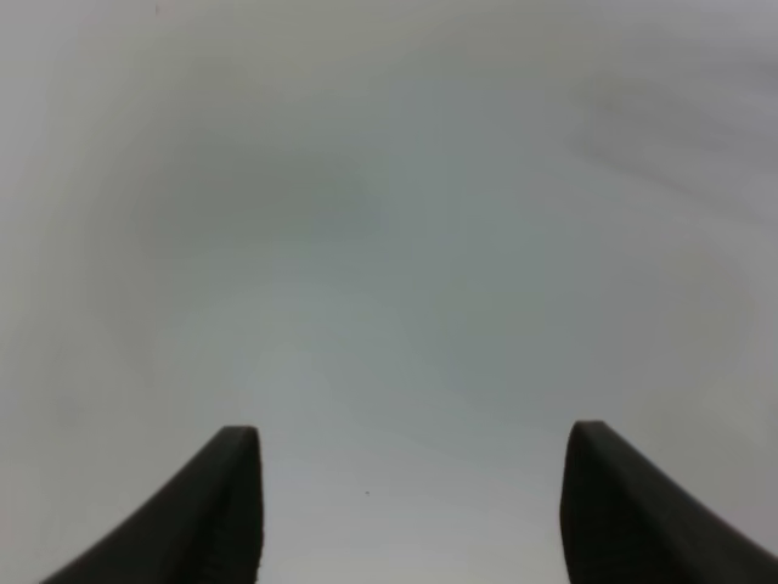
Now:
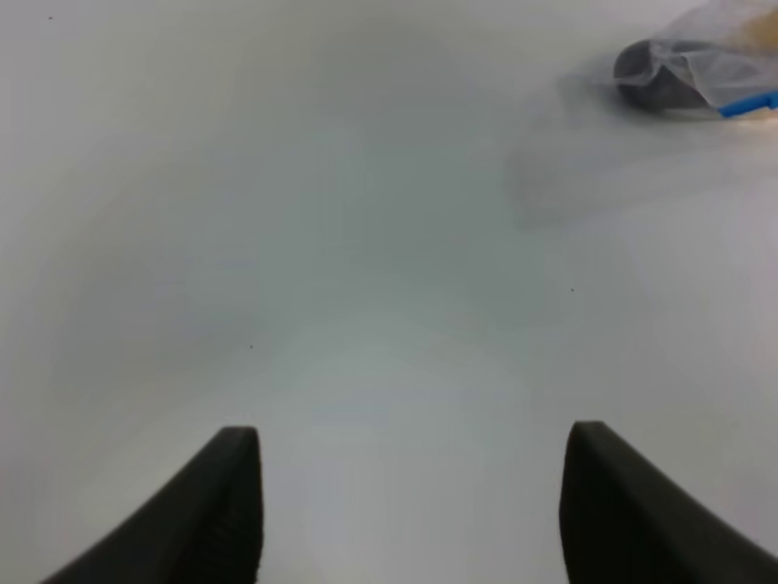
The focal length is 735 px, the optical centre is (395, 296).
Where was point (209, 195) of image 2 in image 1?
[350, 280]
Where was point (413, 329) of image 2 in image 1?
hidden
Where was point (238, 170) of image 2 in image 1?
[386, 246]
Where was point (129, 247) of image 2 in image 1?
[254, 350]
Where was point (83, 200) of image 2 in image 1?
[203, 275]
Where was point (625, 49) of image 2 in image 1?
out of view
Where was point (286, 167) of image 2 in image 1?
[443, 245]
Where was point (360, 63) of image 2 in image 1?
[543, 90]
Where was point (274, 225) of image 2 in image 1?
[426, 333]
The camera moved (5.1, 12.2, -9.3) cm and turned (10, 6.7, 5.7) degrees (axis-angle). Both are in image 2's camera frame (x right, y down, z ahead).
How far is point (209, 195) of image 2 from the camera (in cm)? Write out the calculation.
In image 1: (350, 280)
Lens distortion: small
Corrected for the turn = (350, 280) rotated by (-10, -6.7, -5.7) degrees = (267, 419)
Shift in y = 419 - 195 = 224 px
Pixels from centre = 419 - 296 = 123 px
Depth = (focal length · move down - pixels from centre · move ahead) / shift = (735 · 12.2 - 123 · (-9.3)) / 224 = (8967 - (-1143.9)) / 224 = 10110.9 / 224 = 45.1 cm
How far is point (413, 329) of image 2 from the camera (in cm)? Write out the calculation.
In image 1: hidden, so can't triangulate
Depth ≈ 40.0 cm
